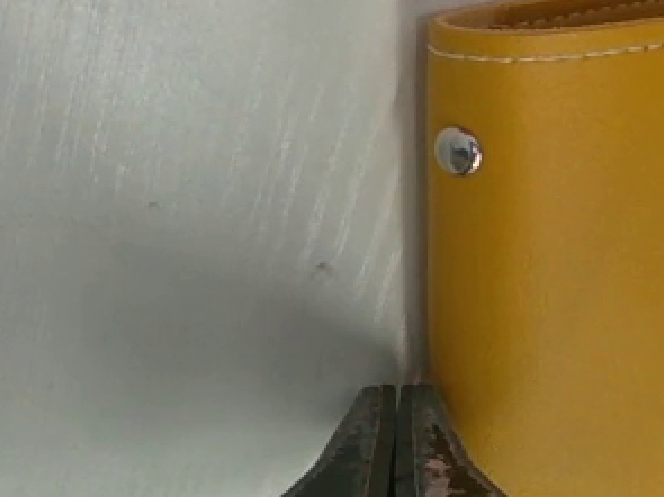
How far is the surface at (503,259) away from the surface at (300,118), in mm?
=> About 33 millimeters apart.
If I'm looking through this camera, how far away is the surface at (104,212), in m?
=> Somewhere near 0.118 meters.
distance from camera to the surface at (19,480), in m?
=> Close to 0.125 meters.
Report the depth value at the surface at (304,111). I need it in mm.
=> The surface at (304,111) sits about 126 millimeters away.
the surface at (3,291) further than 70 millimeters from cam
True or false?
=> true
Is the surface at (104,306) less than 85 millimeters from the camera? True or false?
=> false
